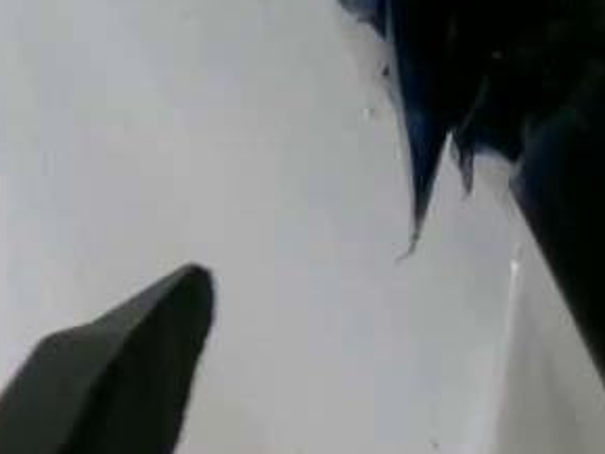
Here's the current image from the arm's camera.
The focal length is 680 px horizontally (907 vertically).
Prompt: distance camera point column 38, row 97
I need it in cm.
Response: 37.9 centimetres

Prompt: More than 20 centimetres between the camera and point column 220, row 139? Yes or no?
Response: Yes

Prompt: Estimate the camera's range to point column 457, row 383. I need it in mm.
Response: 208 millimetres

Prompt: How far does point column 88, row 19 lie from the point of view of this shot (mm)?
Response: 304 millimetres

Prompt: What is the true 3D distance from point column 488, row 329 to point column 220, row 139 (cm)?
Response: 11.9 centimetres

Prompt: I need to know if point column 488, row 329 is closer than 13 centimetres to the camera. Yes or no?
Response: No

